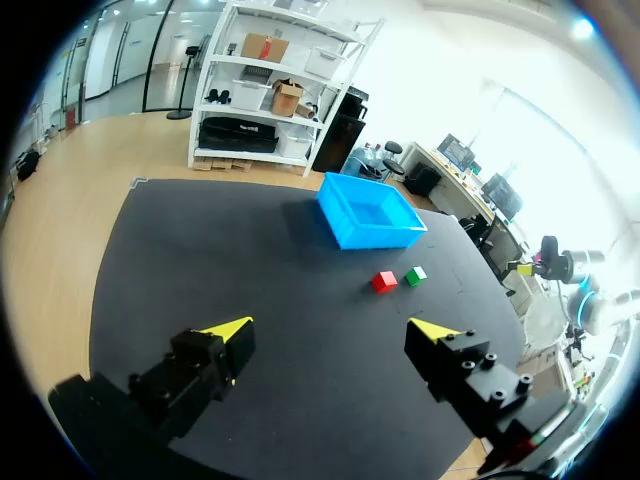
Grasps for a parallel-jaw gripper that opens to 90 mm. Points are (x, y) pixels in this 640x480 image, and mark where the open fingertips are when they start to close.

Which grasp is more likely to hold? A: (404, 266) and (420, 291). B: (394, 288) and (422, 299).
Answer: A

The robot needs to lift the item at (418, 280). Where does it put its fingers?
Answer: [[399, 271], [425, 285]]

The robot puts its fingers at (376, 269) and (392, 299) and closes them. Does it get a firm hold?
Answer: Yes

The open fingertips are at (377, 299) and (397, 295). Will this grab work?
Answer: No

